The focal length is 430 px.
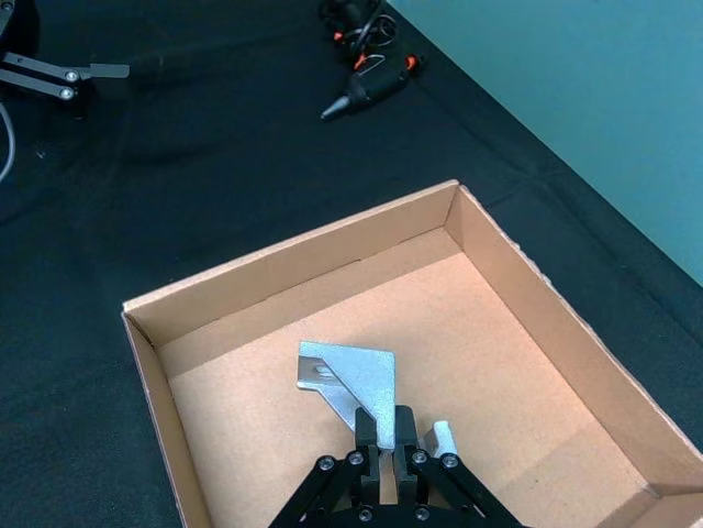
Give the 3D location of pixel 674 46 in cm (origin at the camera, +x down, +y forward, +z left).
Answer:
(-13.2, 26.0, -19.6)

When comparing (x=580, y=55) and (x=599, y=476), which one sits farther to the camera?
(x=580, y=55)

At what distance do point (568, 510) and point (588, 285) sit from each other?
0.137m

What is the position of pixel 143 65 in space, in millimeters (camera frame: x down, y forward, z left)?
(-175, 376, 182)

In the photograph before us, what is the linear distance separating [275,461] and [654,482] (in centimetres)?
18.8

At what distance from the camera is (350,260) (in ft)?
0.892

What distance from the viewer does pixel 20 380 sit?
220 mm

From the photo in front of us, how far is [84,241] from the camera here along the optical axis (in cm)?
27.0

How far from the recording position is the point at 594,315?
0.268 metres

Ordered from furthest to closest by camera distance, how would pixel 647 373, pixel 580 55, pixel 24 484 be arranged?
1. pixel 580 55
2. pixel 647 373
3. pixel 24 484

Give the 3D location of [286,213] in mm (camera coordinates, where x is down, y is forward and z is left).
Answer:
(-35, 296, 44)

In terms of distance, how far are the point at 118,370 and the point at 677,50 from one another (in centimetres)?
37.1

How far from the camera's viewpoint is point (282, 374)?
0.763ft

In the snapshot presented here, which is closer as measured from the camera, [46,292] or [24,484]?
[24,484]

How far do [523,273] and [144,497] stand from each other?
0.222 m

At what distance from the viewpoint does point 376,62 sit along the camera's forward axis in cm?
36.1

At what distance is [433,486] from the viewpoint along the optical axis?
12.5cm

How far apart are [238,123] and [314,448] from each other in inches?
9.89

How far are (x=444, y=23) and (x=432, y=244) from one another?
25.3cm

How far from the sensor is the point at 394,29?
36.1 centimetres

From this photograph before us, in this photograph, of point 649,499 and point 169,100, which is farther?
point 169,100

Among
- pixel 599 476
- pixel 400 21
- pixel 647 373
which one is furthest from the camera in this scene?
pixel 400 21

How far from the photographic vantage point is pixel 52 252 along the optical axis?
26.5 centimetres
